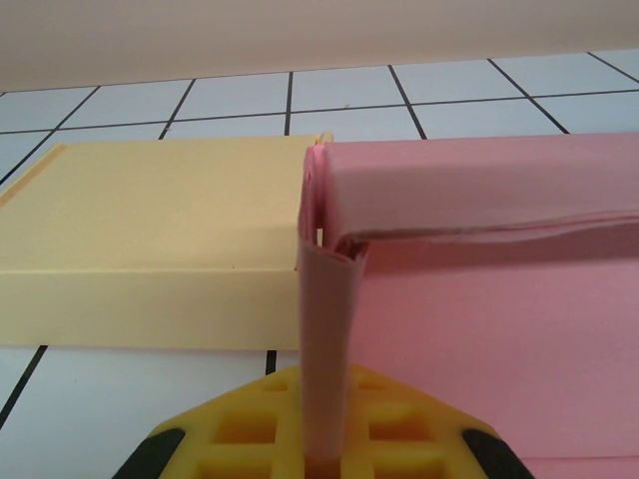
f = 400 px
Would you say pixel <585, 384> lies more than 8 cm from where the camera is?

yes

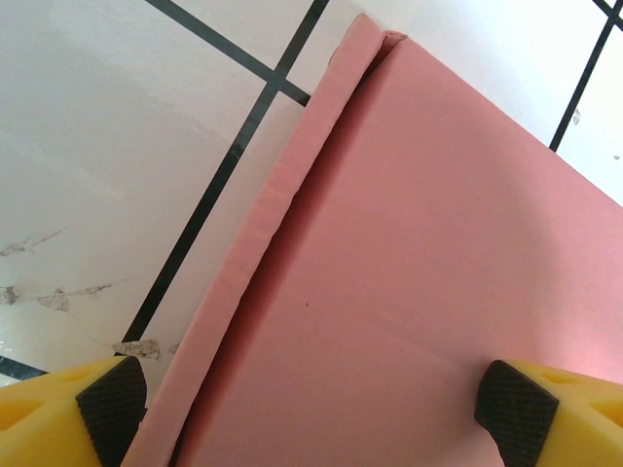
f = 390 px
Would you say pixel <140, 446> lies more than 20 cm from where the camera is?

no

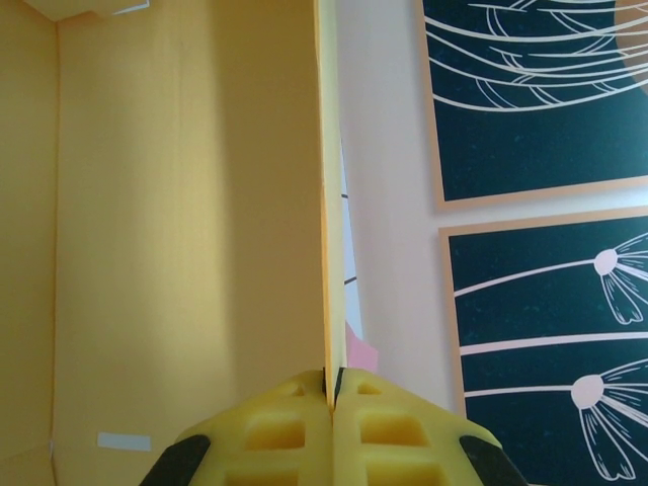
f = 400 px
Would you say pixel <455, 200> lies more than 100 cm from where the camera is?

no

